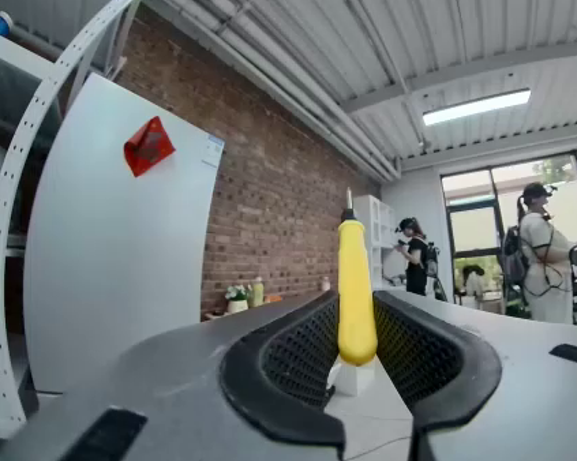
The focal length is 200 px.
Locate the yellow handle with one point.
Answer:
(356, 292)

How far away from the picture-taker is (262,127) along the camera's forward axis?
165.5 centimetres

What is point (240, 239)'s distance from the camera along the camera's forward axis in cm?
151.4

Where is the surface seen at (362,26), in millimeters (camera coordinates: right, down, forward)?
(482, -1653, 1105)

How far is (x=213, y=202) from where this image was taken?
1.377 meters

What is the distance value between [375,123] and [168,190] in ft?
8.625

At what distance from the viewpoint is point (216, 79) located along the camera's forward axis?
1.324 meters

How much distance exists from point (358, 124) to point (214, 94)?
1892mm

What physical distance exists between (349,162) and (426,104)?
4.311 ft

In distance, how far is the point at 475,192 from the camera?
8.280 feet

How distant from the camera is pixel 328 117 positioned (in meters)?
1.880

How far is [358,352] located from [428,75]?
2.336 meters

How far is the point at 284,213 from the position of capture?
5.959 ft

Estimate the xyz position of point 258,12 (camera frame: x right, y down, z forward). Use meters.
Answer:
(-0.385, -1.674, 1.152)

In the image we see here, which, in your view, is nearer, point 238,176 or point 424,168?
point 238,176

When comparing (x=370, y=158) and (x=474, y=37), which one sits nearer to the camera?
(x=474, y=37)

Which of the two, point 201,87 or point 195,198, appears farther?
point 201,87

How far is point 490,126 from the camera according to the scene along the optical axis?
175.9cm
